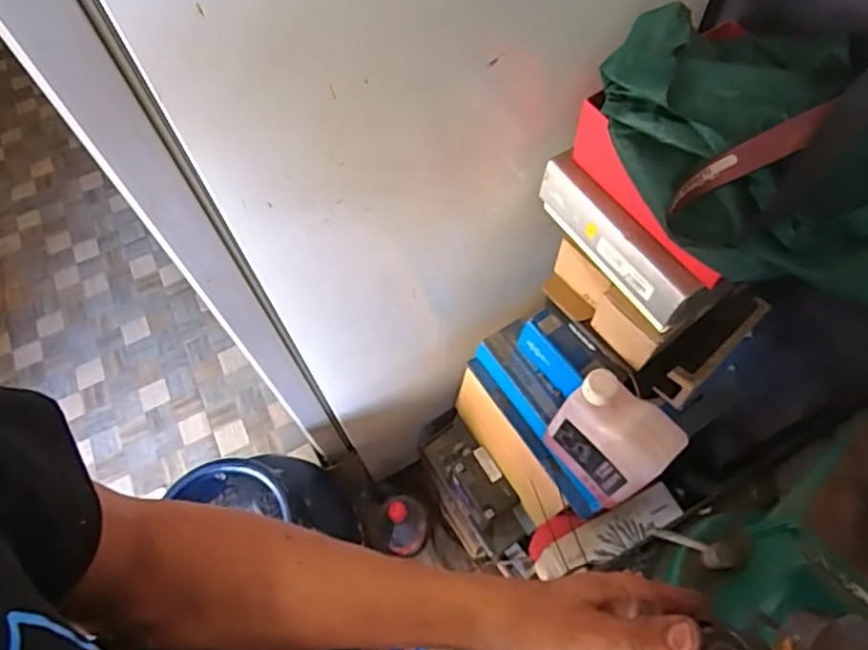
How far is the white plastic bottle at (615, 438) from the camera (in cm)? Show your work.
Endpoints: (566, 398), (656, 480)
Physical size ≈ 14.5 cm
Size in the image = √((656 - 566)² + (480 - 398)²) = 122 px
Focal length ≈ 600 px
Depth = focal length · physical size / size in the image = 600 · 14.5 / 122 = 71.3 cm
